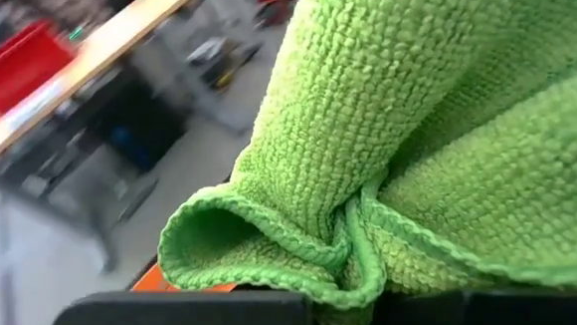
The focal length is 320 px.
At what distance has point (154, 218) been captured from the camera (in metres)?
1.957

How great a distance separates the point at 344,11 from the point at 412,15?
1.3 cm

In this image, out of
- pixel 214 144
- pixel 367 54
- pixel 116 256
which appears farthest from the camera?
pixel 214 144

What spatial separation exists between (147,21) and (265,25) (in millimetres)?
1531

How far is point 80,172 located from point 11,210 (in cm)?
71.4

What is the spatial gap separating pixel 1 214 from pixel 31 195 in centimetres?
116.9

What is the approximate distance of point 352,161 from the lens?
73 mm

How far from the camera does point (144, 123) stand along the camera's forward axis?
2283 mm

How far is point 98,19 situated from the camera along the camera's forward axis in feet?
8.029

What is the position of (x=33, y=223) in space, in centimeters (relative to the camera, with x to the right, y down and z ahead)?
(-193.7, 46.5, 245.0)

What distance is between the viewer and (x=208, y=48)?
9.864 feet

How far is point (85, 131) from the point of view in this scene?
2.173 metres

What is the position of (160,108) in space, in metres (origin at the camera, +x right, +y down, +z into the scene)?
(-0.948, -0.401, 2.412)

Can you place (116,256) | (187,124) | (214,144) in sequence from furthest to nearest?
(187,124), (214,144), (116,256)

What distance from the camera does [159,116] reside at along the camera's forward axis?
2.346 meters

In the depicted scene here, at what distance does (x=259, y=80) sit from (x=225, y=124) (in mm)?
475

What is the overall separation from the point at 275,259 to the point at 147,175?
2403mm

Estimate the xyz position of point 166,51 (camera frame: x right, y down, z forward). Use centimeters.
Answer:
(-91.1, -82.8, 243.5)

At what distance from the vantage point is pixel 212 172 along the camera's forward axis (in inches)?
80.03

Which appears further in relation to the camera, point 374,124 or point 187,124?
point 187,124

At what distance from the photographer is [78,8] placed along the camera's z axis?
96.75 inches

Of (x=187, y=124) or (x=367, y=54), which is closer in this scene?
(x=367, y=54)
